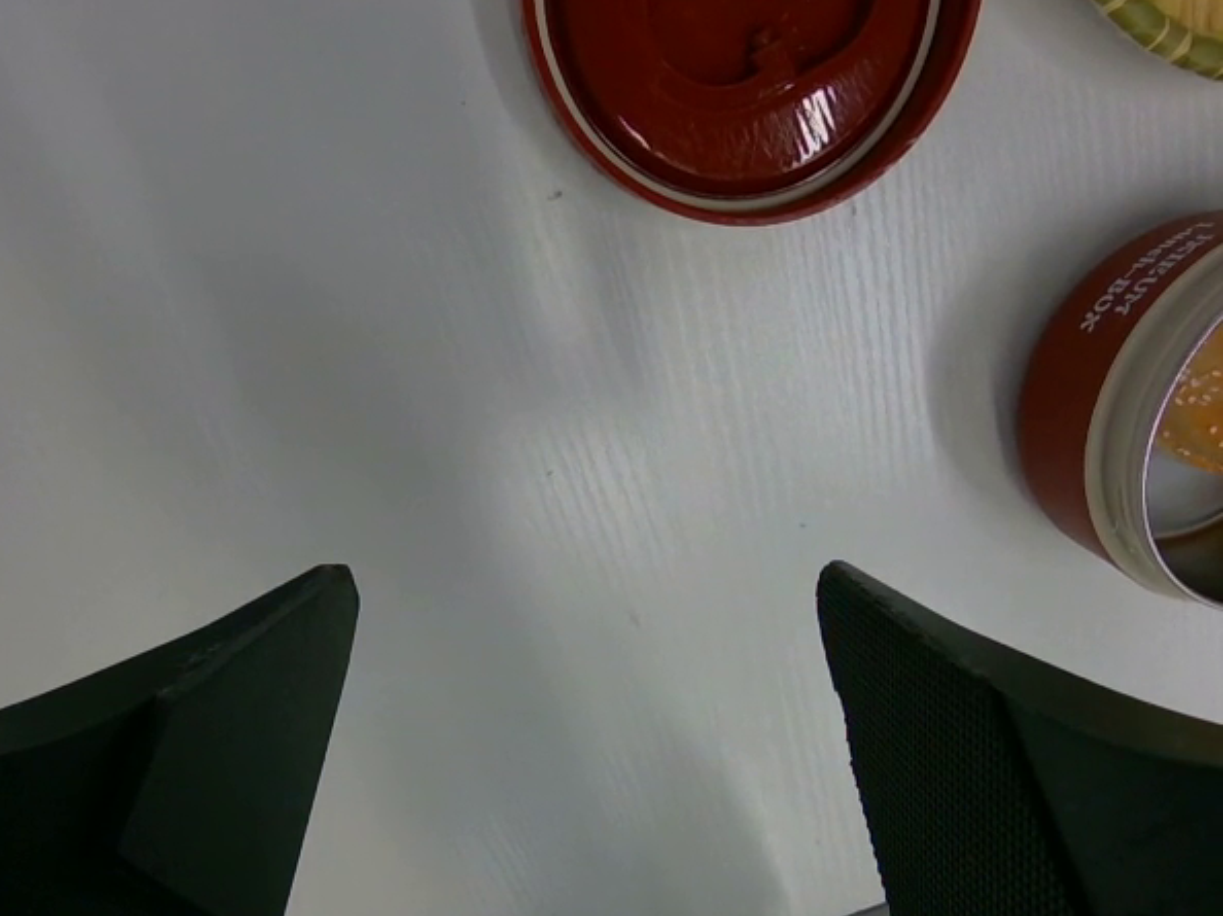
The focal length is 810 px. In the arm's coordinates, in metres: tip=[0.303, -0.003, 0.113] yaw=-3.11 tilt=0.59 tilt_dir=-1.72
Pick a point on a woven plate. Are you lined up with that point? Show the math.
Woven plate: at (1180, 23)
Going straight down, the gripper lands at: (543, 450)
Gap right in the image ≈ 0.167 m
Gap up in the image ≈ 0.115 m
Image right, in the arm's axes = (cos(yaw), sin(yaw)) = (cos(-3.11), sin(-3.11)) = (-1.000, -0.032)
Image up, in the arm's axes = (-sin(yaw), cos(yaw)) = (0.032, -1.000)
Move = gap right * image right + gap up * image up = 0.167 * (-1.000, -0.032) + 0.115 * (0.032, -1.000) = (-0.163, -0.120) m
Goal = tip + move = (0.303, -0.003) + (-0.163, -0.120) = (0.140, -0.123) m
Distance to move = sqrt((-0.163)^2 + (-0.120)^2) = 0.202 m
Lined up (within 0.02 m)? 0.202 >= 0.02, so no
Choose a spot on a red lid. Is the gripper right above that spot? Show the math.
Red lid: at (729, 89)
Going straight down, the gripper lands at: (543, 450)
Gap right in the image ≈ 0.050 m
Gap up in the image ≈ 0.099 m
Image right, in the arm's axes = (cos(yaw), sin(yaw)) = (cos(-3.11), sin(-3.11)) = (-1.000, -0.032)
Image up, in the arm's axes = (-sin(yaw), cos(yaw)) = (0.032, -1.000)
Move = gap right * image right + gap up * image up = 0.050 * (-1.000, -0.032) + 0.099 * (0.032, -1.000) = (-0.047, -0.101) m
Goal = tip + move = (0.303, -0.003) + (-0.047, -0.101) = (0.256, -0.104) m
Distance to move = sqrt((-0.047)^2 + (-0.101)^2) = 0.111 m
Lined up (within 0.02 m)? 0.111 >= 0.02, so no
